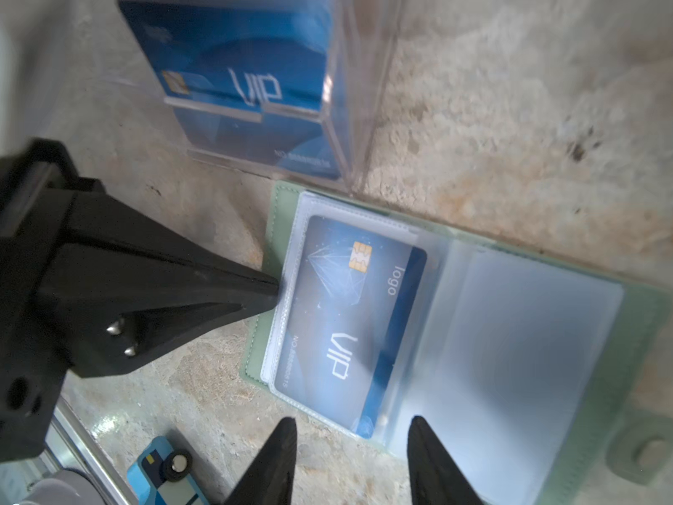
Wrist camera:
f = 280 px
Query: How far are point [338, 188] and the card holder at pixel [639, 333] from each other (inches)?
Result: About 5.0 inches
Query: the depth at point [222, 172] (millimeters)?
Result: About 159 millimeters
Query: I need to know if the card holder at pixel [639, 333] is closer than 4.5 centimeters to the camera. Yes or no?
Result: No
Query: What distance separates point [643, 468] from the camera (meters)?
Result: About 0.098 meters
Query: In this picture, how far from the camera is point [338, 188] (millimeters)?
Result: About 133 millimeters
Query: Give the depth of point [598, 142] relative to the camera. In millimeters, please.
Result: About 101 millimeters
